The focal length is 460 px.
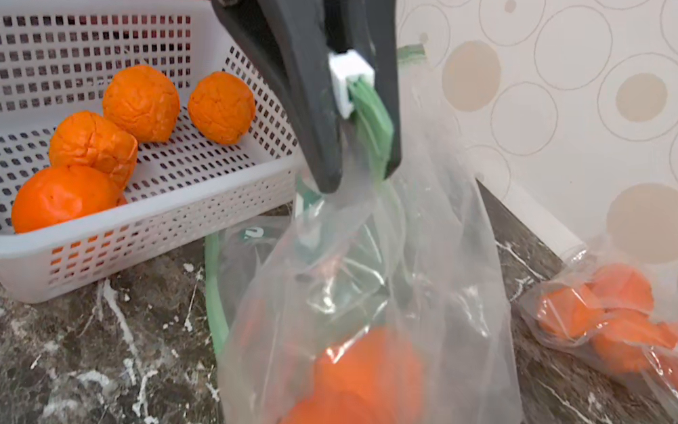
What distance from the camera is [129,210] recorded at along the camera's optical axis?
0.952 feet

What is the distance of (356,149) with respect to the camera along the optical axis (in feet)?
0.35

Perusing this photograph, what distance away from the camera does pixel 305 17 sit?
0.329ft

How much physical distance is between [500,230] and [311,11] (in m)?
0.59

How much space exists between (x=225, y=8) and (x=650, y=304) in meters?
0.59

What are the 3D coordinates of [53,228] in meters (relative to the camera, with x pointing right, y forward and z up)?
(-0.161, 0.260, -0.009)

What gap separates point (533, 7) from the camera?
663 millimetres

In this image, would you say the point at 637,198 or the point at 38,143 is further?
the point at 637,198

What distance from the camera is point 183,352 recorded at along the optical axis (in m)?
0.35

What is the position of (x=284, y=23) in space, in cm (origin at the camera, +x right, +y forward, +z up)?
(-1.2, 10.0, 3.8)

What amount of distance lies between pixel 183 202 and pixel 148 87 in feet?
0.62

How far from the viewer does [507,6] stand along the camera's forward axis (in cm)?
68.8

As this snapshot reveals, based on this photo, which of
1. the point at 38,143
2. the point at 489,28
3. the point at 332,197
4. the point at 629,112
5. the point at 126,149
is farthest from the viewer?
the point at 489,28

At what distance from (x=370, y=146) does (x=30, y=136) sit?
45.2 centimetres

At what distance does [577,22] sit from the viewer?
625mm

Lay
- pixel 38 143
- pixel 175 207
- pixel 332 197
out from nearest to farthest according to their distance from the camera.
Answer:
pixel 332 197, pixel 175 207, pixel 38 143

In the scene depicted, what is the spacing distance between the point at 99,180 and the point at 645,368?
1.719 feet

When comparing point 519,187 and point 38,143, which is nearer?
point 38,143

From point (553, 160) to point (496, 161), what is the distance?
0.09 meters

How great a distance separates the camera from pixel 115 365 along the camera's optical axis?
324 mm

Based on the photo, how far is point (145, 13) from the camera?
496 millimetres

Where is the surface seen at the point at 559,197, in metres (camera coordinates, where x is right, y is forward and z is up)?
(0.337, 0.689, 0.020)

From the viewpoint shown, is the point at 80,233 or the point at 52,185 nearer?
the point at 80,233
